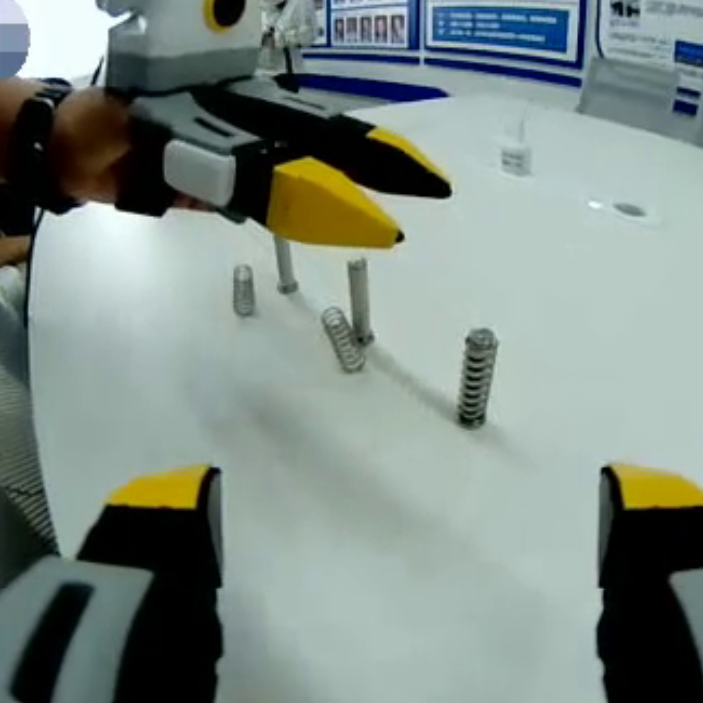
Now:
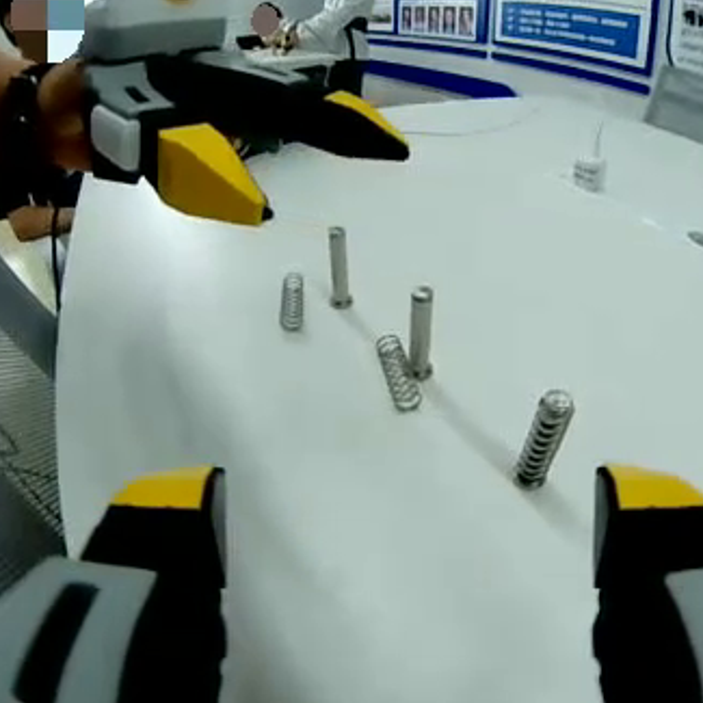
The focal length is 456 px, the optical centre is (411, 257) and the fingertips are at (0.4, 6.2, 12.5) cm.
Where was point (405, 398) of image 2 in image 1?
[351, 361]
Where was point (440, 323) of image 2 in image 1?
[377, 290]
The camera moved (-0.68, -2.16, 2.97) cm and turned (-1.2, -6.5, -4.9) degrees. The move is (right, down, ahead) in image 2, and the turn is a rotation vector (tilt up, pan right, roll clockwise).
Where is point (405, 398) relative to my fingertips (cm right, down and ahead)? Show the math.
Match in image 1: (351, 361)
Lens distortion: small
Corrected for the turn = (351, 361) rotated by (1.2, 6.5, 4.9) degrees = (395, 347)
Shift in y = 347 − 398 = -51 px
Pixels from centre = 347 − 257 = 90 px
Depth = (focal length × move down − pixels from centre × move ahead) ÷ shift = (456 × (-2.16) − 90 × 2.97) ÷ (-51) = (-984.96 − 267.3) ÷ (-51) = -1252.26 ÷ (-51) = 24.6 cm
Right of the camera ≈ -0.3 cm
Down from the camera ≈ 7.8 cm
Offset = (right, down, depth) − fingertips = (-0.3, 7.8, 24.6) − (0.4, 6.2, 12.5) = (-0.7, 1.6, 12.1) cm
Would the fingertips close on that exact spot? no
